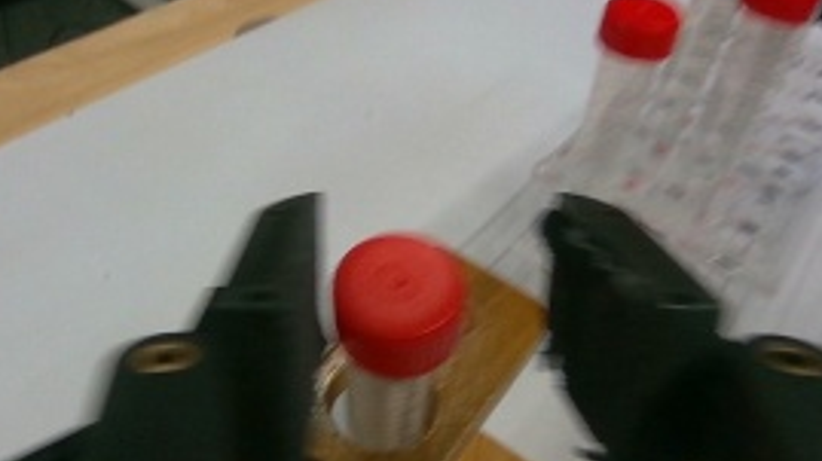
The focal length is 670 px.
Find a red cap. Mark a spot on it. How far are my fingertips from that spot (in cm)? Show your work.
Where the fingertips would meet: pixel (432, 270), depth ≈ 11.4 cm
Red cap: pixel (401, 279), depth ≈ 8.4 cm
Ahead = object depth - fingertip depth = 8.4 - 11.4 = -3.0 cm
Right of the fingertips ≈ -0.6 cm
Down from the fingertips ≈ -0.1 cm
Distance = sqrt(ahead^2 + right^2 + down^2) = sqrt((-3.0)^2 + (-0.6)^2 + (-0.1)^2) = 3.1 cm
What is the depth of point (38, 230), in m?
0.283
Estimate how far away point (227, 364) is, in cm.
7.6
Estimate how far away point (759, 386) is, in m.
0.064
